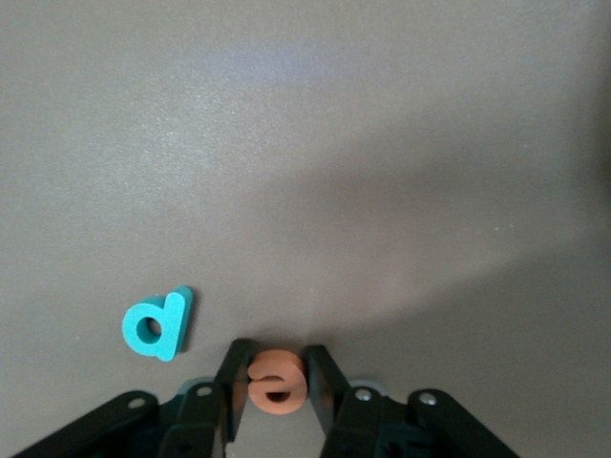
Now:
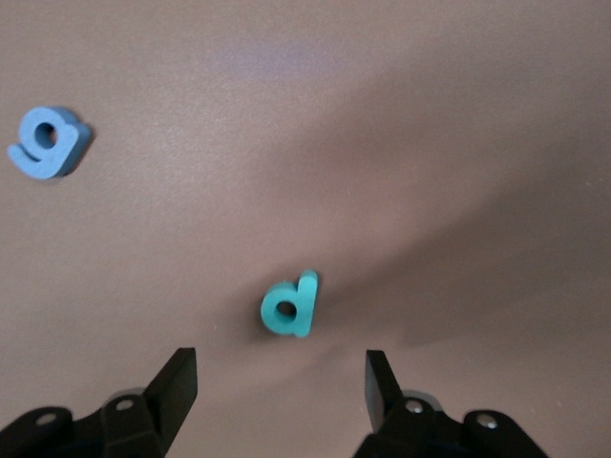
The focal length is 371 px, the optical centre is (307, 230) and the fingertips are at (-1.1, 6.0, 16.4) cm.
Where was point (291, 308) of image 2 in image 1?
[158, 326]
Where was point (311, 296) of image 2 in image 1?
[178, 316]
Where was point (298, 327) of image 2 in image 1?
[161, 350]
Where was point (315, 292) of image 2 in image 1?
[183, 312]
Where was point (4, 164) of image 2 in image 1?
out of view
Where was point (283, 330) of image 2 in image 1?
[144, 350]
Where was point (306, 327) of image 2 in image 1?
[171, 351]
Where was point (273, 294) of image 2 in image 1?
[137, 308]
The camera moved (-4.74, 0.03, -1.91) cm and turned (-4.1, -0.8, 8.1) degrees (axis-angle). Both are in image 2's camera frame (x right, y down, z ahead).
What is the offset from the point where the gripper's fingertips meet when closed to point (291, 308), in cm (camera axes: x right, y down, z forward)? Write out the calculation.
Match in image 1: (158, 326)
Lens distortion: small
With the camera's turn undone = (158, 326) rotated by (4.1, 0.8, -8.1) degrees = (179, 317)
Disparity in x = 179 - 291 = -112 px
Pixels from centre = 179 - 307 = -128 px
Depth = (focal length · move right - pixels from centre · move ahead) / disparity = (371 · (-4.74) - (-128) · (-1.91)) / (-112) = (-1758.54 - 244.48) / (-112) = -2003.02 / (-112) = 17.9 cm
Right of the camera = (x - centre x) · depth / focal length = (291 - 307) · 17.9 / 371 = -0.8 cm
Down from the camera = (y - centre y) · depth / focal length = (308 - 230) · 17.9 / 371 = 3.8 cm
From the fingertips = (right, down, depth) - fingertips = (-0.8, 3.8, 17.9) - (-1.1, 6.0, 16.4) = (0.3, -2.2, 1.5) cm
Would the fingertips close on that exact spot? no
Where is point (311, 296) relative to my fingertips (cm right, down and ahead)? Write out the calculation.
Match in image 1: (178, 316)
Lens distortion: small
With the camera's turn undone = (178, 316) rotated by (4.1, 0.8, -8.1) degrees = (197, 305)
Disparity in x = 197 - 311 = -114 px
Pixels from centre = 197 - 307 = -110 px
Depth = (focal length · move right - pixels from centre · move ahead) / disparity = (371 · (-4.74) - (-110) · (-1.91)) / (-114) = (-1758.54 - 210.1) / (-114) = -1968.64 / (-114) = 17.3 cm
Right of the camera = (x - centre x) · depth / focal length = (311 - 307) · 17.3 / 371 = 0.2 cm
Down from the camera = (y - centre y) · depth / focal length = (296 - 230) · 17.3 / 371 = 3.1 cm
From the fingertips = (right, down, depth) - fingertips = (0.2, 3.1, 17.3) - (-1.1, 6.0, 16.4) = (1.3, -2.9, 0.9) cm
Would the fingertips close on that exact spot? no
